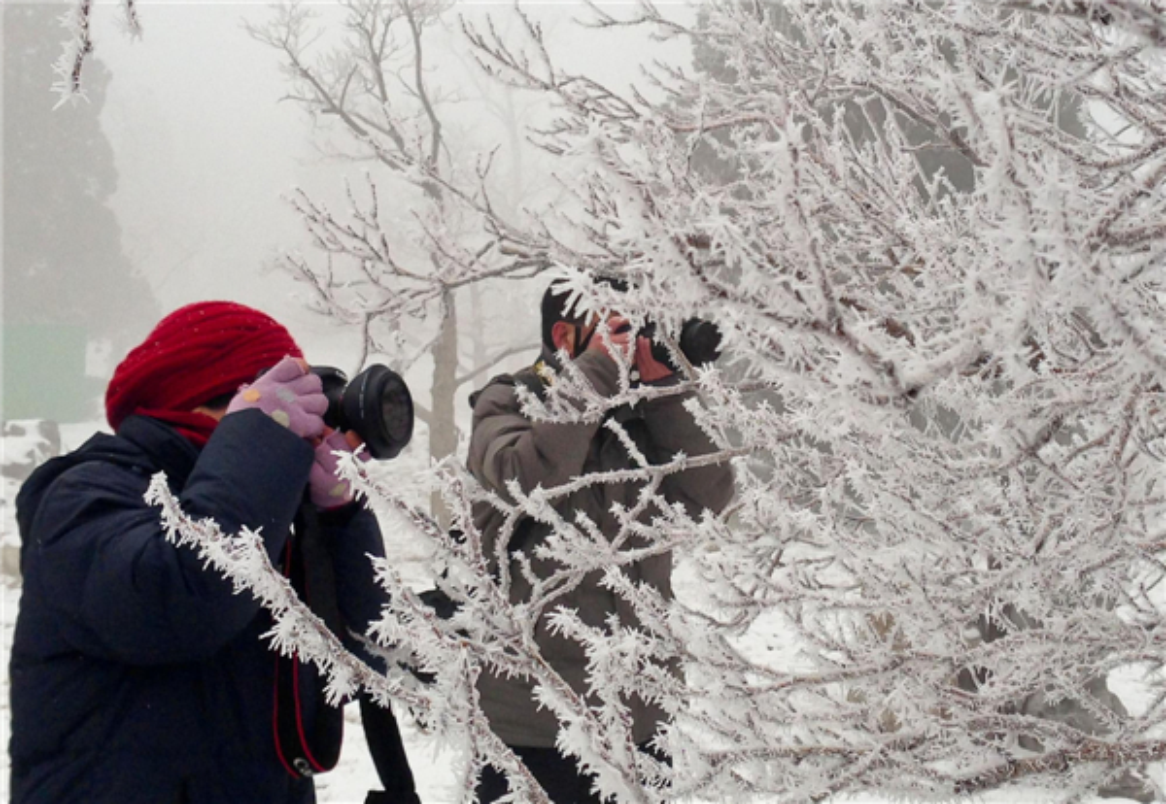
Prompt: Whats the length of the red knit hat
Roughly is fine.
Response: 25 cm.

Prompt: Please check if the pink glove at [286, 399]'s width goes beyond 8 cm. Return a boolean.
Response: True

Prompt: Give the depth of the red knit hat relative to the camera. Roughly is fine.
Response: 149 cm.

